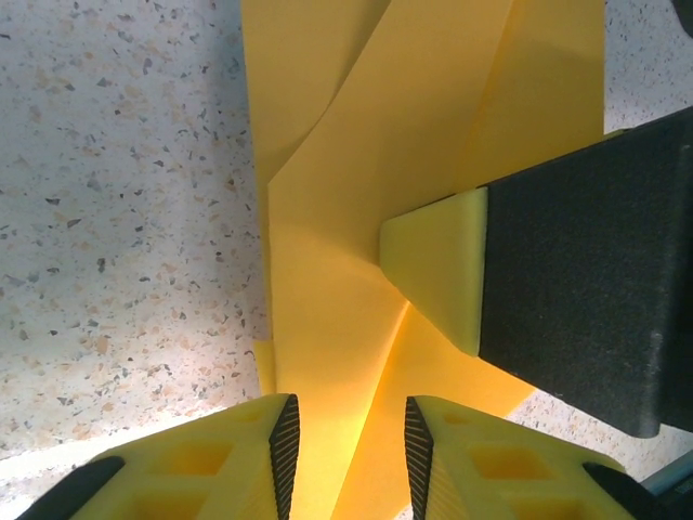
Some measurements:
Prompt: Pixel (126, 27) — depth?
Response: 12.5 cm

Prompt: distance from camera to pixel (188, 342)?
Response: 14.2 cm

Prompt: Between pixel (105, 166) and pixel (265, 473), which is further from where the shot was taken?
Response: pixel (105, 166)

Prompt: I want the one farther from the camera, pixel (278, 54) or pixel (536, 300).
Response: pixel (278, 54)

